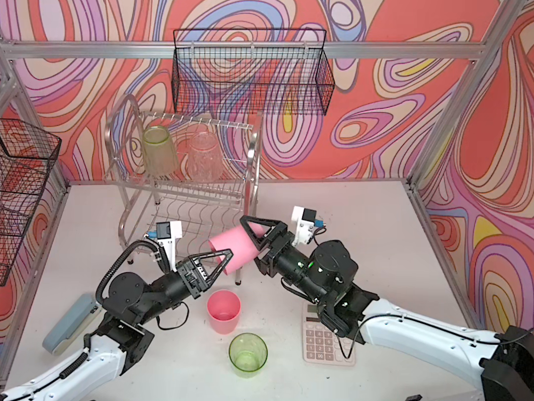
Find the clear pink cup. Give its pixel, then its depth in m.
(203, 152), 0.812 m
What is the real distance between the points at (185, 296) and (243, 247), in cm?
14.0
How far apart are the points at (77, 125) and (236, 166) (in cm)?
51.2
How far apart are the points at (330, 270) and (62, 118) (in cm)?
89.7
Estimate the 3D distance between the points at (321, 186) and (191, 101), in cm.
52.2
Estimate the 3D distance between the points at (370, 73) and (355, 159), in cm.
30.0
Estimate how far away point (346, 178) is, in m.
1.285
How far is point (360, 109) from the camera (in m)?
1.087
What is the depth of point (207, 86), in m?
1.035
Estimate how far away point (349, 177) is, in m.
1.283
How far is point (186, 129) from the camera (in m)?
1.139
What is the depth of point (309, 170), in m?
1.258
